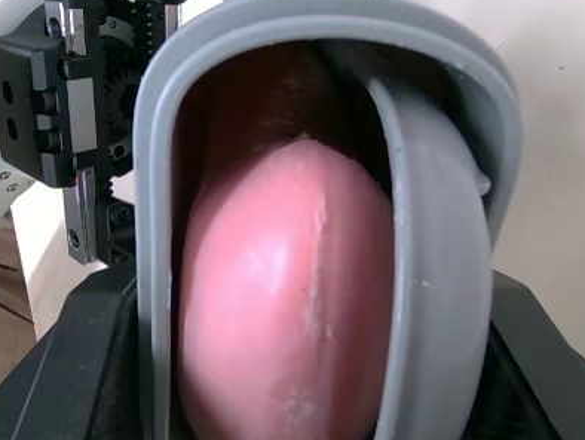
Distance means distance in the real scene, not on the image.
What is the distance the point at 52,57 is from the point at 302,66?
0.297 ft

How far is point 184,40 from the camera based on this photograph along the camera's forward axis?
2.39 inches

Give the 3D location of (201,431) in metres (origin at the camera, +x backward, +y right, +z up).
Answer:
(-0.066, -0.010, -0.024)

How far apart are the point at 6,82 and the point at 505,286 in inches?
5.37

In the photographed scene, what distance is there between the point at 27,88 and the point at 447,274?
125 mm

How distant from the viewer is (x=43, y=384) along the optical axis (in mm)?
58

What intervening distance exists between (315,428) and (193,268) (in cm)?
2.2

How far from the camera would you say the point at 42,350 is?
65 millimetres

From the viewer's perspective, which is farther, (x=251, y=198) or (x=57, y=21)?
(x=57, y=21)

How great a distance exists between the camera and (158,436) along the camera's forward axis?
0.069m

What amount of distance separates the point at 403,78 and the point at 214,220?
2.7 centimetres

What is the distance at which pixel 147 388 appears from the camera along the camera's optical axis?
6.7 centimetres

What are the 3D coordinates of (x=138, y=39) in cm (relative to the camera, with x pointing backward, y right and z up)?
(-16.0, -4.3, 5.0)

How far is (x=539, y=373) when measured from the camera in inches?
2.50

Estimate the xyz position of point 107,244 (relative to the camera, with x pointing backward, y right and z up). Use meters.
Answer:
(-0.155, -0.050, -0.007)

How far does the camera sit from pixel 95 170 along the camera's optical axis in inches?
5.93

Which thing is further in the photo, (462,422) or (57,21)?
(57,21)

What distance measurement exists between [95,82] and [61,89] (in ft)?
0.033

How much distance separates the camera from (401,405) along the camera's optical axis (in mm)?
58

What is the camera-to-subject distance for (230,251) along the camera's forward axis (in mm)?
62

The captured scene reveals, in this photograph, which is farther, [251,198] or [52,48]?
[52,48]
